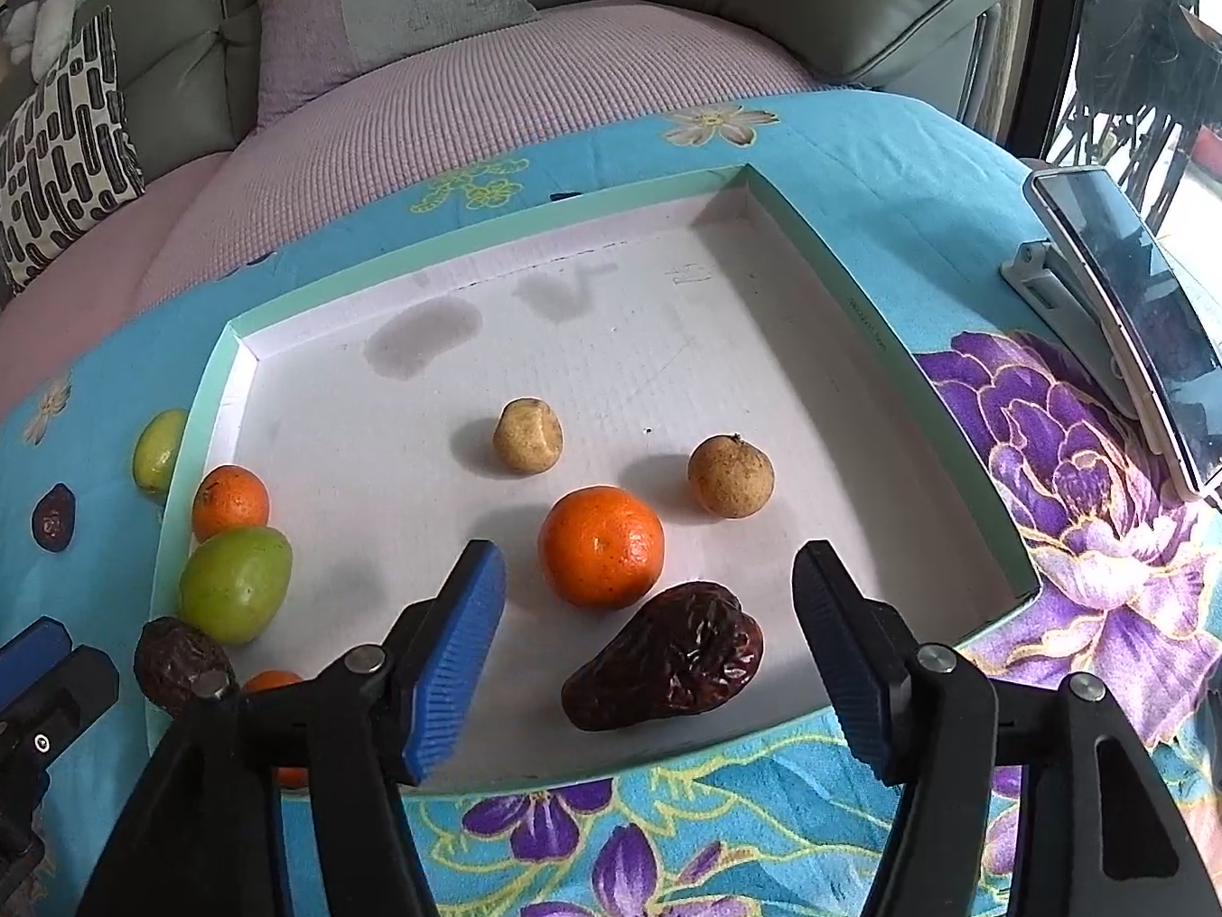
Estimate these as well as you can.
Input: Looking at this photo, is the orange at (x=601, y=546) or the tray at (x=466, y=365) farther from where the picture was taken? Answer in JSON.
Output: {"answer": "tray"}
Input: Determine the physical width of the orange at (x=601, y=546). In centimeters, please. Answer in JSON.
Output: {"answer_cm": 3.5}
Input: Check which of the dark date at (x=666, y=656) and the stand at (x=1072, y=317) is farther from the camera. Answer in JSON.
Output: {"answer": "stand"}
